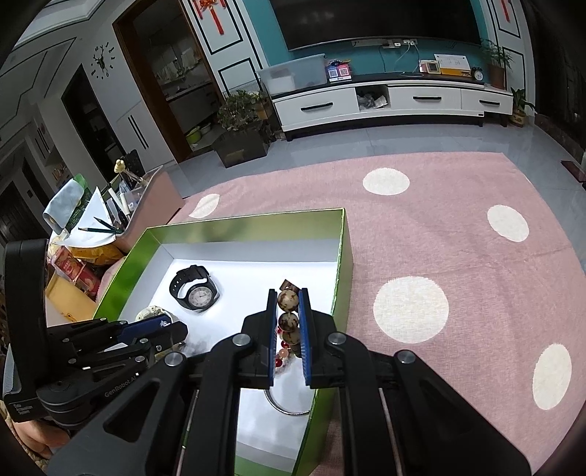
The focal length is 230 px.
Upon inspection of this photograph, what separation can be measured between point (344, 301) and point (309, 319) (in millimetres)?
84

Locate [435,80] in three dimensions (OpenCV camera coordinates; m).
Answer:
(1.019, -1.104, 1.032)

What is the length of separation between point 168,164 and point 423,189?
2.835 m

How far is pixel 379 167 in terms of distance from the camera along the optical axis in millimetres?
334

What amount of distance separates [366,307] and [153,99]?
109.57 inches

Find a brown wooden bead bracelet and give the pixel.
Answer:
(286, 300)

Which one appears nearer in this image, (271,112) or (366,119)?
(366,119)

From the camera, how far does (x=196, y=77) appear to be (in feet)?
9.592

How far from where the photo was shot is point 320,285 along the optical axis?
0.223 meters

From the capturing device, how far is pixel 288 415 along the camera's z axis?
0.463 feet

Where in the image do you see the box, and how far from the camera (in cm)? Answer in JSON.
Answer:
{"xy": [340, 257], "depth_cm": 15.1}

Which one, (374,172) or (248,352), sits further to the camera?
(374,172)

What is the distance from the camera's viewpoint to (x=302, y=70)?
124.6 cm

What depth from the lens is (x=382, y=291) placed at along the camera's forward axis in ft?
0.649

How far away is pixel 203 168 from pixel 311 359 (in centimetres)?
212.8

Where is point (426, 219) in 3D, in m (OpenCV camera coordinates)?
(0.165, -0.023, 0.238)

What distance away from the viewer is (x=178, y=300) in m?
0.234

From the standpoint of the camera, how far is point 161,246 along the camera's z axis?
0.996 ft

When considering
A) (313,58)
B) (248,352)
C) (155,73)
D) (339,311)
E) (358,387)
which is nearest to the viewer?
(358,387)
